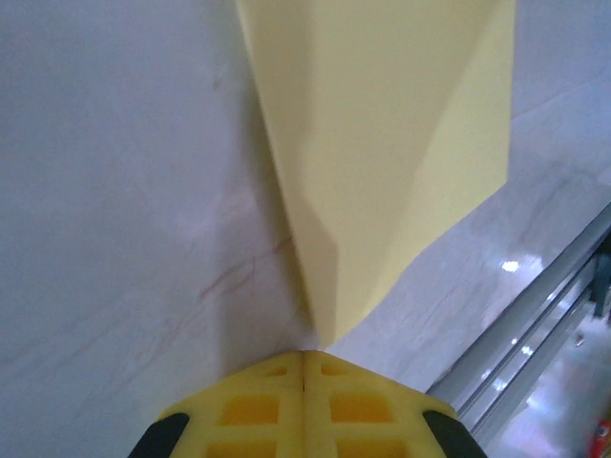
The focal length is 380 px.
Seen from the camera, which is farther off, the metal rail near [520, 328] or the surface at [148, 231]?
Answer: Looks like the metal rail near [520, 328].
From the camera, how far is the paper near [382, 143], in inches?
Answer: The camera is 3.6 inches from the paper near [382, 143].
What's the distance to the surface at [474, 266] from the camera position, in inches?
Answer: Estimated at 5.6 inches.
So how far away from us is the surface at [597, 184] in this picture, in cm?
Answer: Roughly 21.3 centimeters.
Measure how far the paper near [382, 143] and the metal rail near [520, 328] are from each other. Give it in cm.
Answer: Best guess: 16.4 centimeters.
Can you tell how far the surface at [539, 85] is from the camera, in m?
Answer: 0.135 meters or so.
